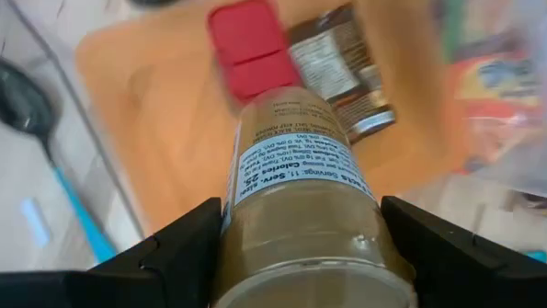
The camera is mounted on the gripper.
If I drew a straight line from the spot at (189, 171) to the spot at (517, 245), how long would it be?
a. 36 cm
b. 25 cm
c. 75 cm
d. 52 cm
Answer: a.
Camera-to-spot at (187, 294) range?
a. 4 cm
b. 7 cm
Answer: b.
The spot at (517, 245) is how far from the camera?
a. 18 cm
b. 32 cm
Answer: b.
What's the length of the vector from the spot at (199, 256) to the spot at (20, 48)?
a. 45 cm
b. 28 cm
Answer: b.
